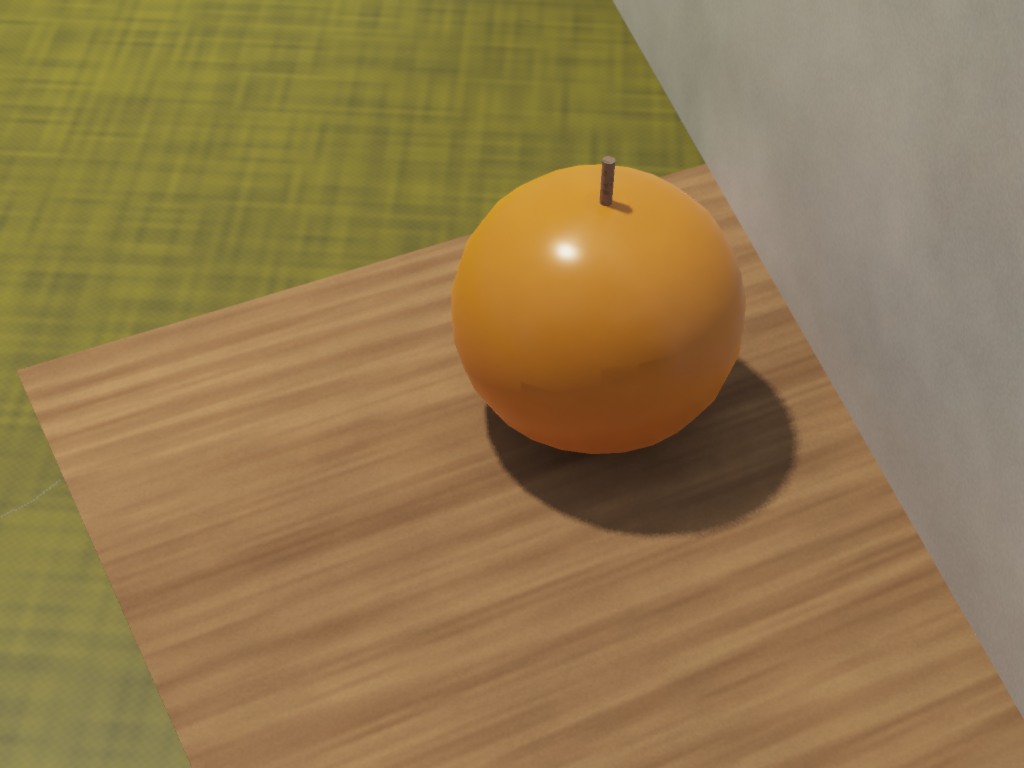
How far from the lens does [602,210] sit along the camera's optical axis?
339 mm

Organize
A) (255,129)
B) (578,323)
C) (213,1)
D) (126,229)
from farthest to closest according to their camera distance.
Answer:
(213,1)
(255,129)
(126,229)
(578,323)

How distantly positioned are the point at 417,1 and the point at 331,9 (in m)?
0.025

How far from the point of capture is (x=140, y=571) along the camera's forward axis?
13.52 inches

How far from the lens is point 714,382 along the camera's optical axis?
34.8 centimetres

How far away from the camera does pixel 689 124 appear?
0.452 meters

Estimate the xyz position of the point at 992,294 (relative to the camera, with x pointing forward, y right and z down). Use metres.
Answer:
(0.308, 0.084, -0.016)

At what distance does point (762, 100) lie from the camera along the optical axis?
399mm

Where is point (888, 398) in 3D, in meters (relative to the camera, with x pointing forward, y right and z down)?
(0.358, 0.077, 0.003)

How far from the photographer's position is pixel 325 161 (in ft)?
1.451

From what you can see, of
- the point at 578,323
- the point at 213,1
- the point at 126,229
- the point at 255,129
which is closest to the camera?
the point at 578,323

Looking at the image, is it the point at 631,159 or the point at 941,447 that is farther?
the point at 631,159

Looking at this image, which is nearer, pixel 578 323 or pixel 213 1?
pixel 578 323

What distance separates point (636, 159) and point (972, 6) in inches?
6.11

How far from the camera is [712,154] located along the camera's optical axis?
0.439 meters

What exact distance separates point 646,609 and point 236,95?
19.8 centimetres

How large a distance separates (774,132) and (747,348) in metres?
0.049

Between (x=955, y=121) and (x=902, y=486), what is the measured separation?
3.27 inches

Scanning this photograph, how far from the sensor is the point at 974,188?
30.8 cm

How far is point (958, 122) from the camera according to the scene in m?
0.309

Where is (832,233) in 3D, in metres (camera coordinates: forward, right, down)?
(0.373, 0.068, -0.032)

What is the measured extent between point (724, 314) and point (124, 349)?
0.448 feet

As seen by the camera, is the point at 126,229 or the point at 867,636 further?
the point at 126,229
